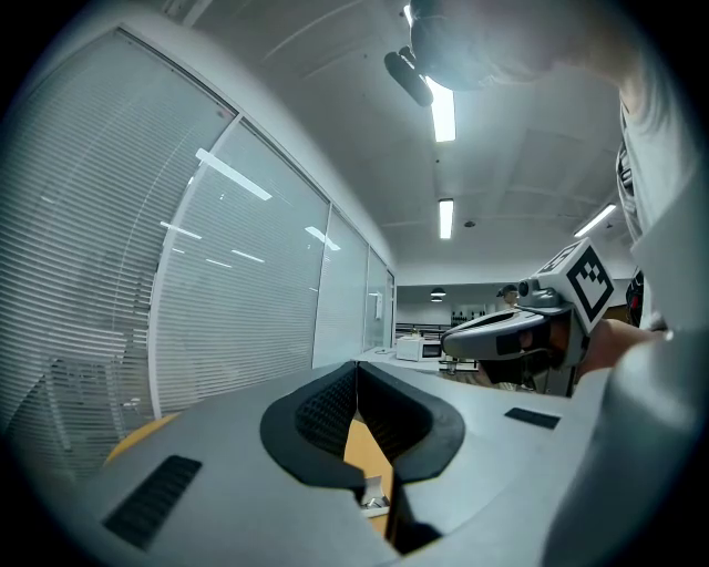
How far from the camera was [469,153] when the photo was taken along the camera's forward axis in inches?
79.49

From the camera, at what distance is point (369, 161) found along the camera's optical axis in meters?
2.42

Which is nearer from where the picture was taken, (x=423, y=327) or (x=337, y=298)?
(x=337, y=298)

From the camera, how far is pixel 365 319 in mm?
2443

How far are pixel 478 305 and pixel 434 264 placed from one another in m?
2.35

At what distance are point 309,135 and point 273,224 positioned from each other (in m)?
1.21

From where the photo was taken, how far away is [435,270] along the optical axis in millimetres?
4602

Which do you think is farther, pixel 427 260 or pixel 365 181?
pixel 427 260

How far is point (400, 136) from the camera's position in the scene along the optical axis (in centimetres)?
195.7

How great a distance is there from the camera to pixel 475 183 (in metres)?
2.57

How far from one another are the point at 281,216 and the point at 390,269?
10.794ft

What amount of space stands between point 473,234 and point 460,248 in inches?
23.57

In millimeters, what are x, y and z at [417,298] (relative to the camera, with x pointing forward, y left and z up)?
(5198, -1959, -522)

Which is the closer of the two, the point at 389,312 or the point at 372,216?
the point at 372,216

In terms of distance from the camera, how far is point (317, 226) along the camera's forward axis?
1.51 meters

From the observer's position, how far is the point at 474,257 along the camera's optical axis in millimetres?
4219

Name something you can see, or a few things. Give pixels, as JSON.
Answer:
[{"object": "case", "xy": [374, 504]}]

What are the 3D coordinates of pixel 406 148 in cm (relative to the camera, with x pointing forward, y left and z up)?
(214.8, -77.6, 210.4)
